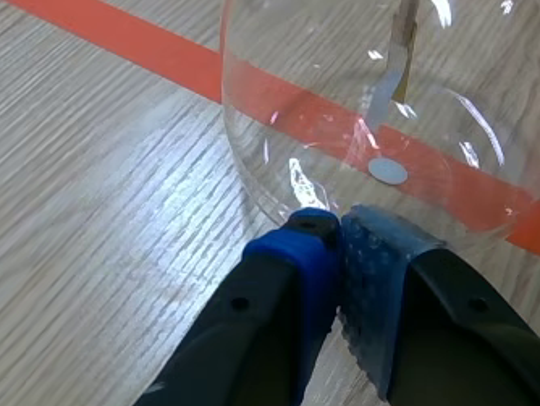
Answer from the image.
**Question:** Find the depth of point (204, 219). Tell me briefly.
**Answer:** It's roughly 0.188 m from the lens.

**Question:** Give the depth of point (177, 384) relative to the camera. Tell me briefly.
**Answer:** I'd estimate 0.088 m.

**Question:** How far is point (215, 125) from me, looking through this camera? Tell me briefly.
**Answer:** 0.211 m from the camera.

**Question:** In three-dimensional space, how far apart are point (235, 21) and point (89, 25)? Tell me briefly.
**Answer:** approx 0.057 m

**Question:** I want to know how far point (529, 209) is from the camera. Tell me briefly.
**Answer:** Estimated at 0.187 m.

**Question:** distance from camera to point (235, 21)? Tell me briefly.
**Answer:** Its depth is about 0.258 m.

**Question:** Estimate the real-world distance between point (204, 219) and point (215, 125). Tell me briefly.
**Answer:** The distance is about 0.039 m.

